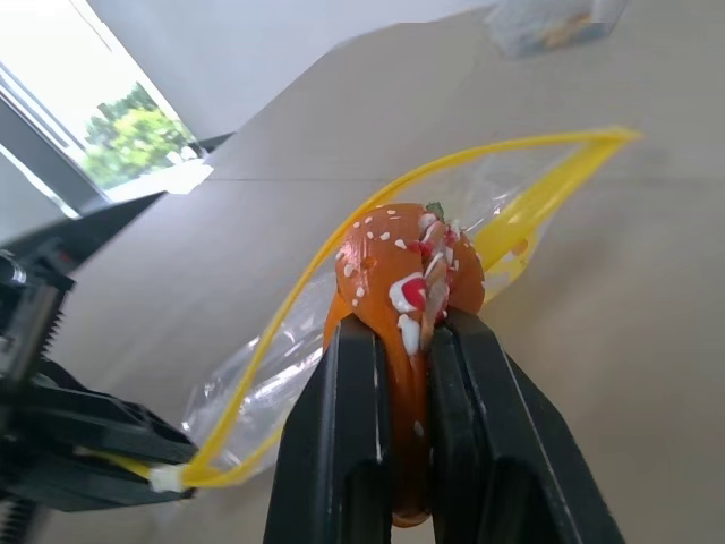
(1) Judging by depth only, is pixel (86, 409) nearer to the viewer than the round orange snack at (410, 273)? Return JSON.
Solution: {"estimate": false}
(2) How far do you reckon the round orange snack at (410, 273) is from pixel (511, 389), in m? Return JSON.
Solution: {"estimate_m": 0.025}
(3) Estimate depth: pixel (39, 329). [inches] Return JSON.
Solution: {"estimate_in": 5.9}
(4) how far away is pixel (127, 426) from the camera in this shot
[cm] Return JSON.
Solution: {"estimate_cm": 13.7}
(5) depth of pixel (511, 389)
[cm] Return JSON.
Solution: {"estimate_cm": 6.3}
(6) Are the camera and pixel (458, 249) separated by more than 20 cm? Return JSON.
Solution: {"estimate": false}
